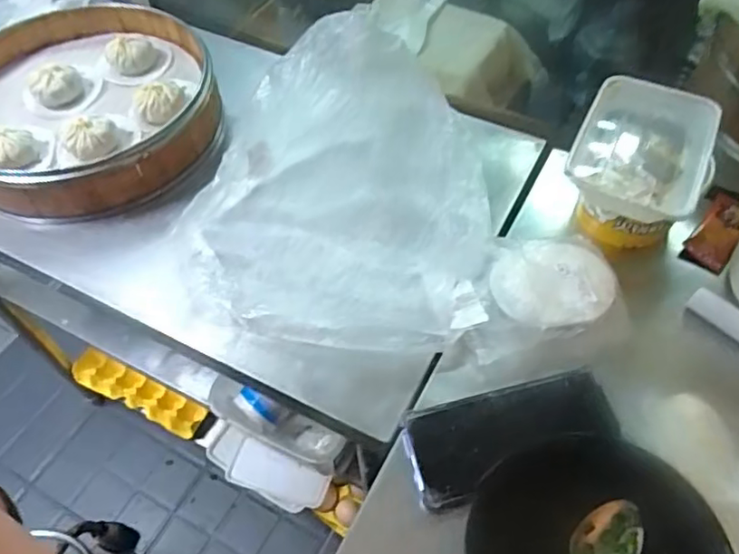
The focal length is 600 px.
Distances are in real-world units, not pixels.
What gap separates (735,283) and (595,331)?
0.140 meters

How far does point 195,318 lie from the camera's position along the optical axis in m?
0.567

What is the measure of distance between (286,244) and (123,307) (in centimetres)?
16.3

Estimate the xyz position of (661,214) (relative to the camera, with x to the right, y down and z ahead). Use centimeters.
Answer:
(23.6, -5.1, 47.9)

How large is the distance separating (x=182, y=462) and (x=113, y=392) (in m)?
0.215

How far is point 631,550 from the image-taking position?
1.379 feet

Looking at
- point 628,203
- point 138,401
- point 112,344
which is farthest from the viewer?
point 138,401

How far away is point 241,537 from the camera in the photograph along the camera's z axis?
1180 mm

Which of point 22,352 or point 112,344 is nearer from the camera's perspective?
point 112,344

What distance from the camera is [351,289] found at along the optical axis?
0.578 m

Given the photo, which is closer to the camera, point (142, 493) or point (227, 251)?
point (227, 251)

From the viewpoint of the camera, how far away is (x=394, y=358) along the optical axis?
524mm

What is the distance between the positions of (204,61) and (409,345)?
0.438 metres

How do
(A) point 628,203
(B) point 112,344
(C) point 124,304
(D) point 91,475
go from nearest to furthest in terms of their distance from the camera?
(A) point 628,203 < (C) point 124,304 < (B) point 112,344 < (D) point 91,475

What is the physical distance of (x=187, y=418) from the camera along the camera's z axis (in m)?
1.141

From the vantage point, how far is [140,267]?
23.17 inches

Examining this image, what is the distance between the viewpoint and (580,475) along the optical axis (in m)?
0.442

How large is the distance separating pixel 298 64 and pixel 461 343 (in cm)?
29.9

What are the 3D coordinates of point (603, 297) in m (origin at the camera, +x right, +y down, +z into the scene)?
(0.208, 0.018, 0.530)

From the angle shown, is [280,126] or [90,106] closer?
[280,126]

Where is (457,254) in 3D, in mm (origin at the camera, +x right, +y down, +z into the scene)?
(84, -21, 573)

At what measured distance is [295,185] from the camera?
66.8cm

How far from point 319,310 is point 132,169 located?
0.800 feet
